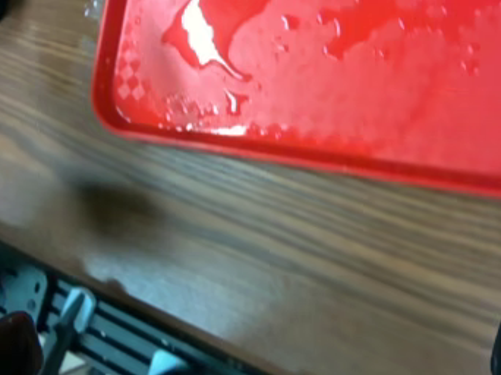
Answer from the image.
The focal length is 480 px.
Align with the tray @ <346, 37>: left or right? Right for the tray @ <346, 37>.
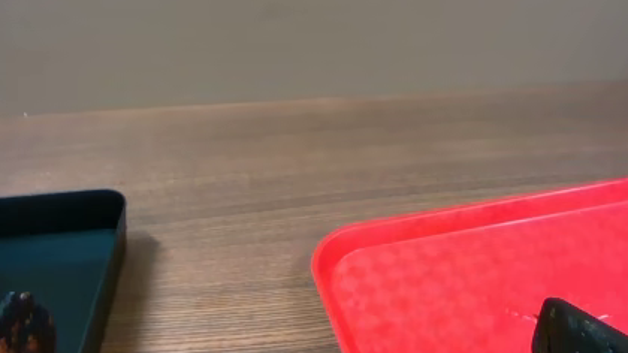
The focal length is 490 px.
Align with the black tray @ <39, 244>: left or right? Left for the black tray @ <39, 244>.
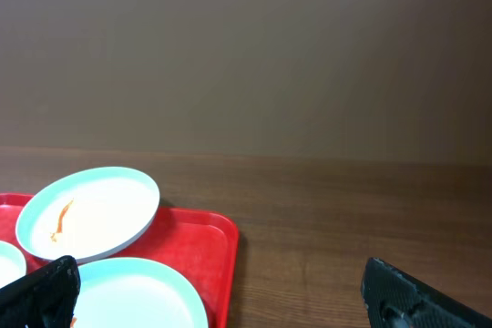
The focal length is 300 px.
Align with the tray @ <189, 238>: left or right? Left for the tray @ <189, 238>.
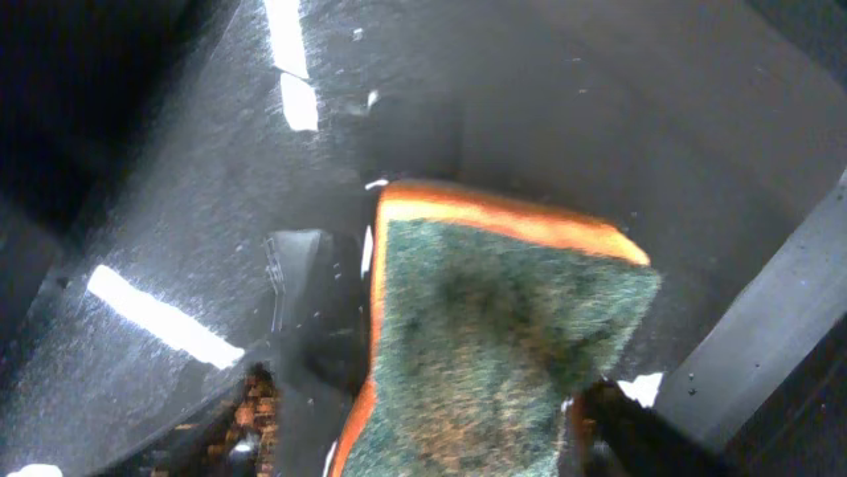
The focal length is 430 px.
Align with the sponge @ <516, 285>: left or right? Right for the sponge @ <516, 285>.
